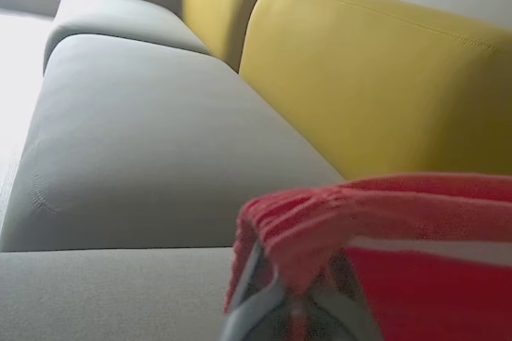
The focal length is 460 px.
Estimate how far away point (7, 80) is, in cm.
192.8
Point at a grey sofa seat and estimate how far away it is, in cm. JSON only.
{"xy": [161, 142], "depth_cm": 76.6}
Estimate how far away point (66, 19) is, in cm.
168.5
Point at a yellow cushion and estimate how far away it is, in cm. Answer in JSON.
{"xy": [417, 89], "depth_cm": 79.5}
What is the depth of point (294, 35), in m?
1.266
